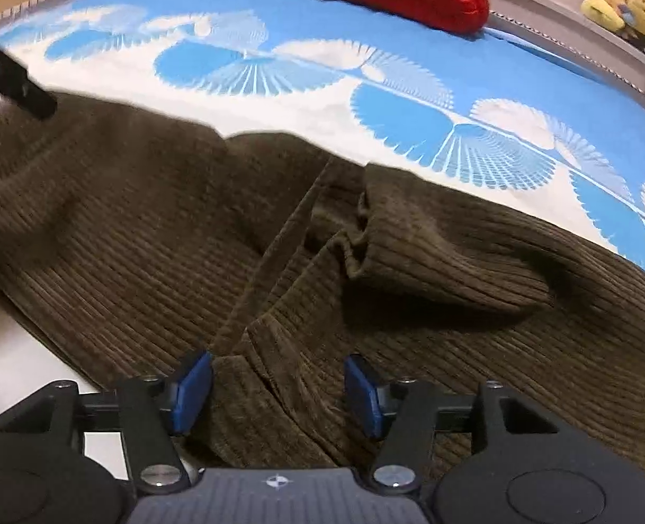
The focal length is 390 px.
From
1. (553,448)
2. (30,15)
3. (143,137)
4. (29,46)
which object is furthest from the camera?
(30,15)

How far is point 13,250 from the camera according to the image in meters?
0.228

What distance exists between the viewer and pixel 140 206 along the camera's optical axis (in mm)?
247

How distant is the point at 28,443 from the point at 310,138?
15.55 inches

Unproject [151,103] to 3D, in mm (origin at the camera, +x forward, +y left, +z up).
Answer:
(424, 204, 195)

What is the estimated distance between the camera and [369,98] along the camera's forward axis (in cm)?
49.2

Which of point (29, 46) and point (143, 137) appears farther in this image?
point (29, 46)

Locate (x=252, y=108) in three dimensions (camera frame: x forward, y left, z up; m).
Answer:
(0.439, 0.079, 0.181)

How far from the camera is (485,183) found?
405 millimetres

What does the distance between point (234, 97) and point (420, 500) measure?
18.90 inches

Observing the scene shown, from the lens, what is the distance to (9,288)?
22.0cm

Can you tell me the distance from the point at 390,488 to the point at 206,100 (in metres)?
0.472

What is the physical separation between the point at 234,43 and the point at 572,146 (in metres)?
0.566

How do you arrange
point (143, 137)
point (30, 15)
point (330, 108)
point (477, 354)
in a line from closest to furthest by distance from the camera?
point (477, 354), point (143, 137), point (330, 108), point (30, 15)

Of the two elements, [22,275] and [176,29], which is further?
[176,29]

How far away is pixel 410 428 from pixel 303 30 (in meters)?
0.736

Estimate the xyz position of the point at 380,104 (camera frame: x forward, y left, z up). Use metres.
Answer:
(0.485, -0.078, 0.203)

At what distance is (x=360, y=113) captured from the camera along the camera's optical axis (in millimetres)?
462

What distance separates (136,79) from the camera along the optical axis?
18.39 inches

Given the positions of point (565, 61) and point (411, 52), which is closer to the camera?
point (411, 52)

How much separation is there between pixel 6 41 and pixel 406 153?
90.2cm

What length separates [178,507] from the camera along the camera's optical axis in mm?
48

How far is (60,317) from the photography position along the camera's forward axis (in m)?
0.209
